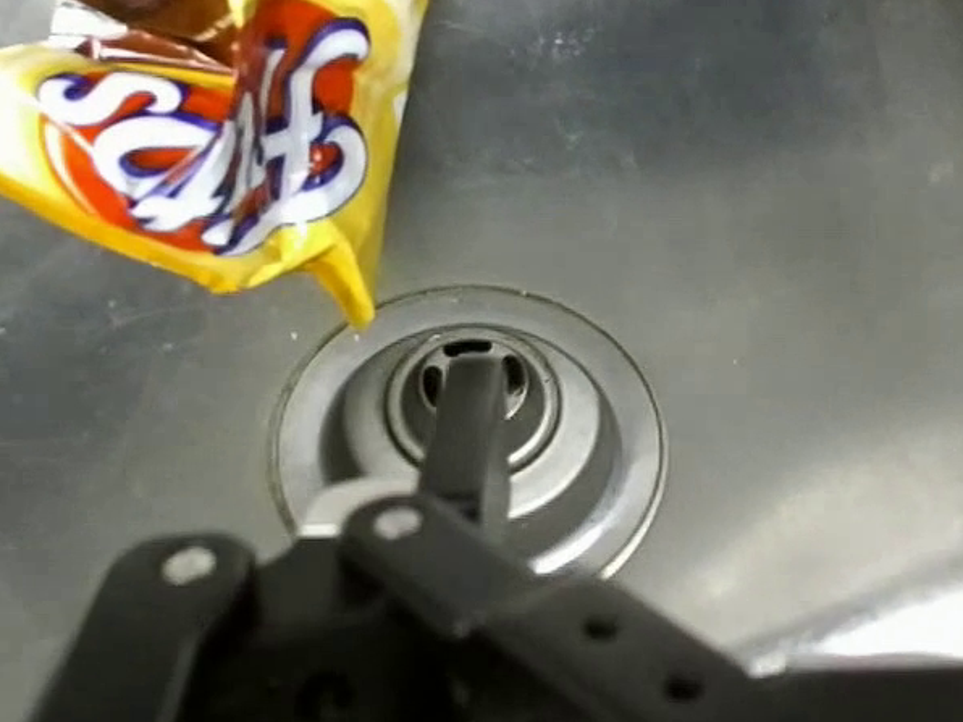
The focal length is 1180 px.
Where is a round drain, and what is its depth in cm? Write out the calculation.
Position in the image: (372, 377)
Edge pixels: (284, 392), (662, 453)
Size in pixels = sqrt((662 - 284)^2 + (453 - 392)^2) = 383 px
Real size ≈ 11.2 cm
Depth = focal length * real size / size in pixels = 1180 * 11.2 / 383 = 34.5 cm
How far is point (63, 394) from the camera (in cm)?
32.2
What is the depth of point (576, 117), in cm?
30.6
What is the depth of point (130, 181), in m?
0.233
